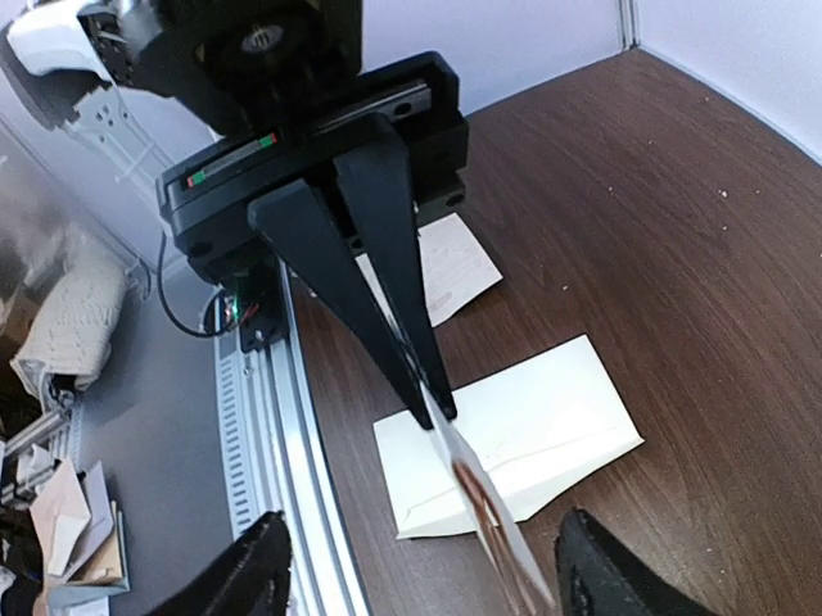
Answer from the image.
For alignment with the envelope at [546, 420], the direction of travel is right.
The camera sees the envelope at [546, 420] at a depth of 14.0 in.
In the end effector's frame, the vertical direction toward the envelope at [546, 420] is down.
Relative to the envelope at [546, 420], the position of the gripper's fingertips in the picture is lower.
